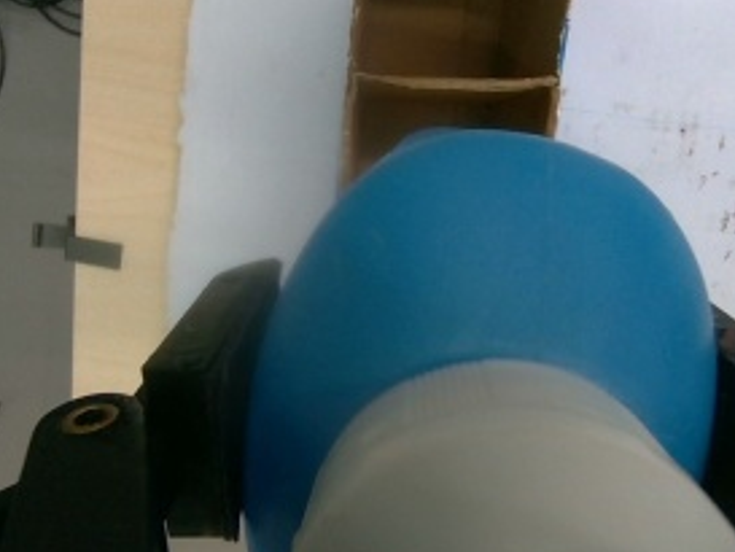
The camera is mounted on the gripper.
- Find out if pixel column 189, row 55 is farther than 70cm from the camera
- nope
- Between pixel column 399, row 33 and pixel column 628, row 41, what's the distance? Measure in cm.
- 16.8cm
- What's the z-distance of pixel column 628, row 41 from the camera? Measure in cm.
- 41.6cm
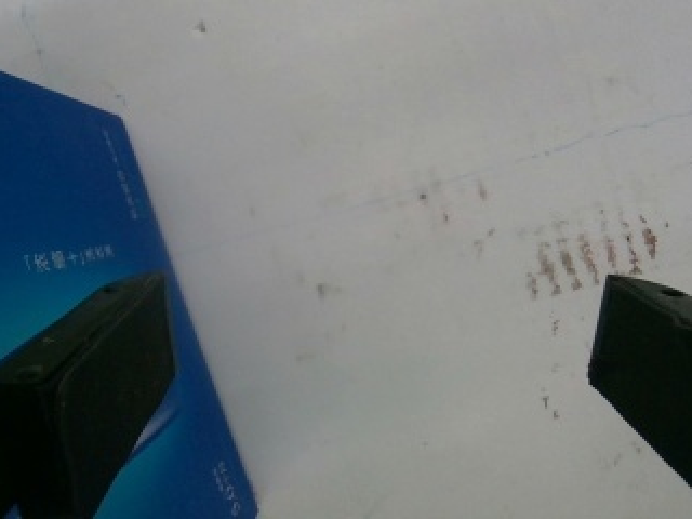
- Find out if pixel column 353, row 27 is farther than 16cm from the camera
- yep
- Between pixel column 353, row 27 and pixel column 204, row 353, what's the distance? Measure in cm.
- 20.0cm
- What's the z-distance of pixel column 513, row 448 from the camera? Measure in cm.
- 27.6cm
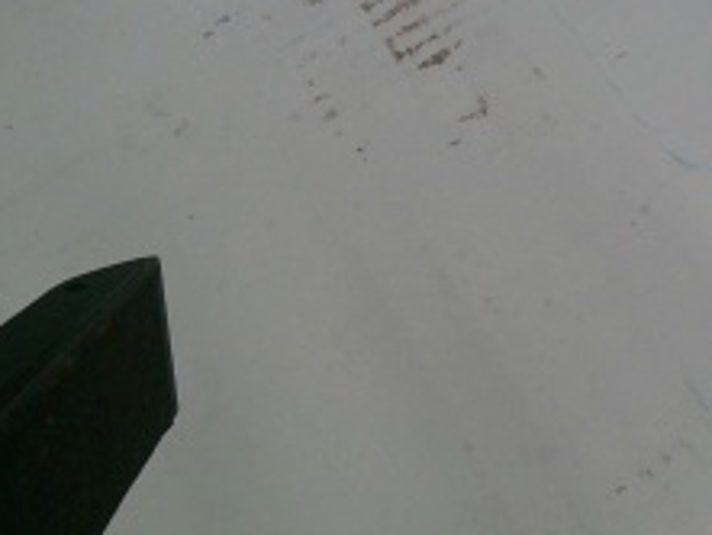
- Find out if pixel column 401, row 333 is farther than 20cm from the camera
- yep
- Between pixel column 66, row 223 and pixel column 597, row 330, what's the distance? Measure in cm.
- 22.8cm
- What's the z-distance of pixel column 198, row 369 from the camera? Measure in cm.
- 28.8cm
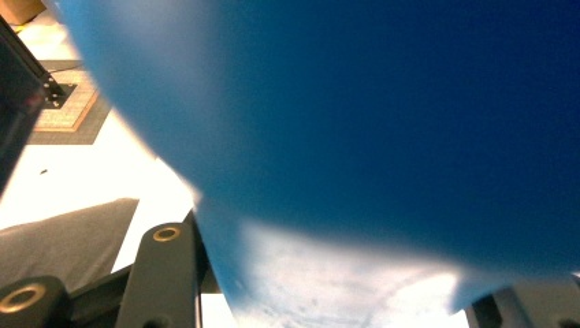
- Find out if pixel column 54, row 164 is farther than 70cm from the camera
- yep
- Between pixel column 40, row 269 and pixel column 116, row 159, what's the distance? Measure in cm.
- 105.3cm
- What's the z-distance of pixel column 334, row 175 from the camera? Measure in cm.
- 4.8cm
